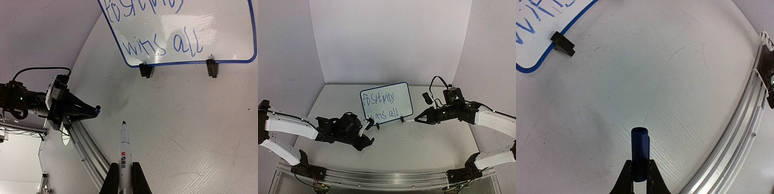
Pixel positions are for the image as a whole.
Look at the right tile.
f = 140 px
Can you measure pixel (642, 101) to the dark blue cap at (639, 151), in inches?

roughly 4.2 inches

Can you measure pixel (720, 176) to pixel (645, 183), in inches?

roughly 5.4 inches

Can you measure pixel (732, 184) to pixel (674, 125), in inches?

roughly 7.4 inches

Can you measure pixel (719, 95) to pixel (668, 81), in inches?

roughly 4.4 inches

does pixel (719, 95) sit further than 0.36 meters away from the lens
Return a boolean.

false

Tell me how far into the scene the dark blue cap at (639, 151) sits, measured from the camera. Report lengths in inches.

roughly 3.3 inches

